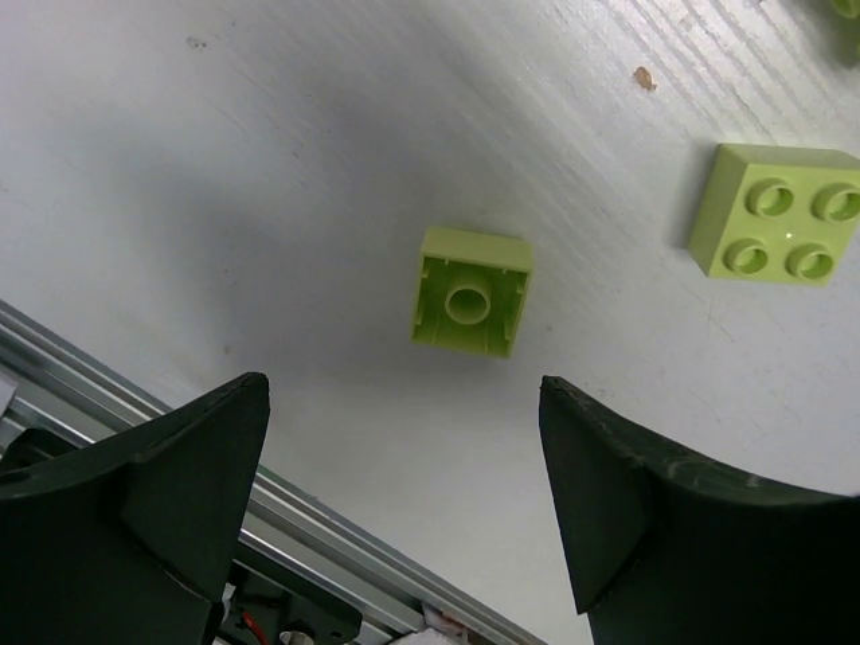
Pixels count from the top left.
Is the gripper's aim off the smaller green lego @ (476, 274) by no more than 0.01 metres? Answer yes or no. no
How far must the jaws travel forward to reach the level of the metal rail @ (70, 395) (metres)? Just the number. 0.037
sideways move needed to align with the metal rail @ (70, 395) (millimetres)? left by 146
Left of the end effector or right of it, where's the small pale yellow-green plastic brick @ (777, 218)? right
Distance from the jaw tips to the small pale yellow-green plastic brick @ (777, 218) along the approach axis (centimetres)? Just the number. 2.1
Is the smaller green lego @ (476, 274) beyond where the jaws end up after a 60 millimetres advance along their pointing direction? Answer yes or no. no
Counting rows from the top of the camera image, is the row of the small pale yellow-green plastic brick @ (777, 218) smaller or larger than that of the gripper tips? smaller
